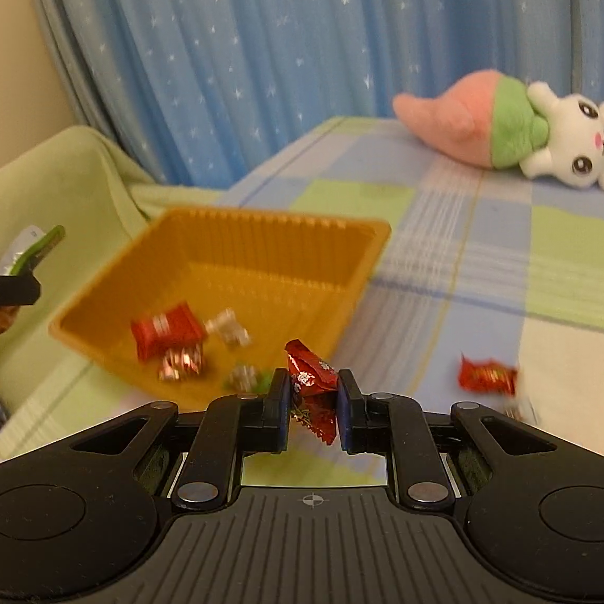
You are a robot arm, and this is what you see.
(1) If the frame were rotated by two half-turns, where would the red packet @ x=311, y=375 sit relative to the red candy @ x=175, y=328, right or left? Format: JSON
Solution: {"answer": "right"}
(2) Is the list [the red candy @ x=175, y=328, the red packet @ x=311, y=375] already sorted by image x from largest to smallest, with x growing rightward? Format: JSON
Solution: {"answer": "no"}
